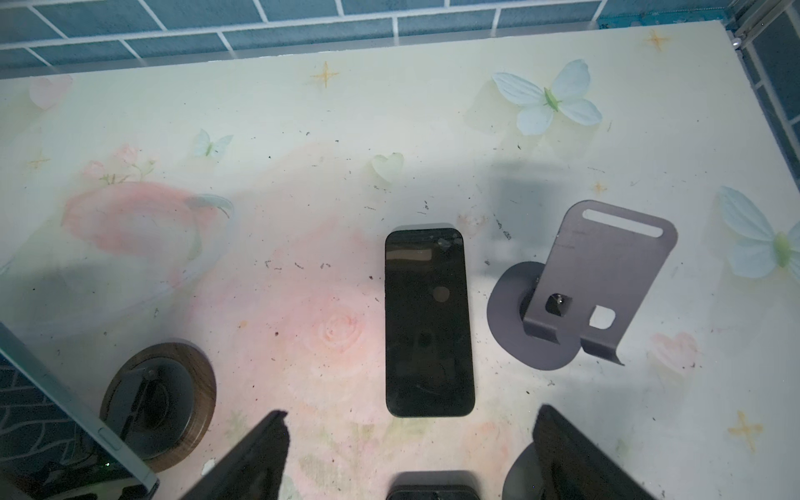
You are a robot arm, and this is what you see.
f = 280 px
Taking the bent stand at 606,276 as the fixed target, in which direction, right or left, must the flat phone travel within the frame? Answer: Right
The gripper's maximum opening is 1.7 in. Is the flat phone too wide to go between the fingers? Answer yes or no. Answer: Yes
